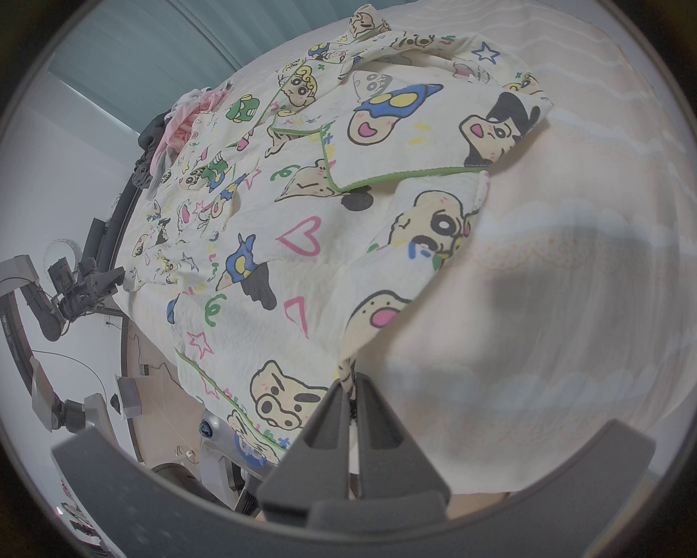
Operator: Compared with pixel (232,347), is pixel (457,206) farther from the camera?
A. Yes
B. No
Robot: B. No
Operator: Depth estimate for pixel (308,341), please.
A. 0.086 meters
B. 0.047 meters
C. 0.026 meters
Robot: A. 0.086 meters
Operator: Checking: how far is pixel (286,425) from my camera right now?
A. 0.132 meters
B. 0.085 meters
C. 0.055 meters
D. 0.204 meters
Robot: B. 0.085 meters
